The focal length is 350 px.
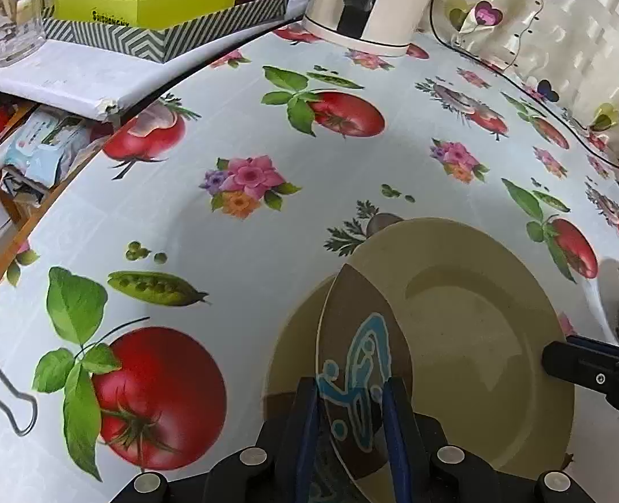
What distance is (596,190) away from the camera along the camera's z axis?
35.4cm

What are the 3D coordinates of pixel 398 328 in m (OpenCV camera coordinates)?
(0.037, 0.032, 0.141)

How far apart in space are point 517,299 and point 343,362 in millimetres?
110

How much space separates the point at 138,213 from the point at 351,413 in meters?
0.161

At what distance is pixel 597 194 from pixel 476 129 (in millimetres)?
208

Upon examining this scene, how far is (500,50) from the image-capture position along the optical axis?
46.7cm

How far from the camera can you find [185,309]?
166 millimetres

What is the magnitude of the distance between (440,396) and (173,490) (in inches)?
4.49

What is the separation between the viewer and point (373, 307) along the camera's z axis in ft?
0.451

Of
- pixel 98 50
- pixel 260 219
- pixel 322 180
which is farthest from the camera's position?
pixel 98 50

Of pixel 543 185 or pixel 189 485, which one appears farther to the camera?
pixel 543 185

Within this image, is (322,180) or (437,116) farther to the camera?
(437,116)

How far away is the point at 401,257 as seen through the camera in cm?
15.3

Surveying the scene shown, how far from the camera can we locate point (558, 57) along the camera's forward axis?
0.410m

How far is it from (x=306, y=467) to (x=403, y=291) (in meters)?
0.093

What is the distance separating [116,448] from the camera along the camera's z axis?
122mm

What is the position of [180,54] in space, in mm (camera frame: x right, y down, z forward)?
(-136, -204, 304)

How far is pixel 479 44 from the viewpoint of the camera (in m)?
0.487

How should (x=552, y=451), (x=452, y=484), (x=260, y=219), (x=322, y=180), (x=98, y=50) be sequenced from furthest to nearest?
(x=98, y=50) → (x=322, y=180) → (x=260, y=219) → (x=552, y=451) → (x=452, y=484)

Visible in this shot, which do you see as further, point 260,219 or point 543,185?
point 543,185

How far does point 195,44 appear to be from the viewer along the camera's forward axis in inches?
12.30

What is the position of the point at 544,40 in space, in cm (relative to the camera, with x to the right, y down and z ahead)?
(35.7, -36.2, 39.9)

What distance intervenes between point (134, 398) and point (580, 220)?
0.410 m
